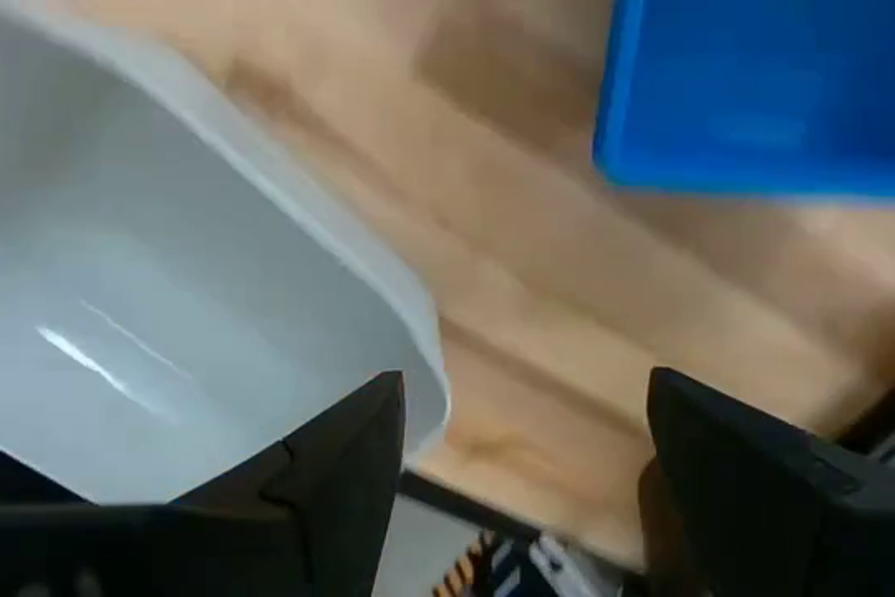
jaw tips to the blue basket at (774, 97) forward along the approach axis (mm): 149
the blue basket alignment move from the tool axis (mm; count right and up as positive): (+114, +57)
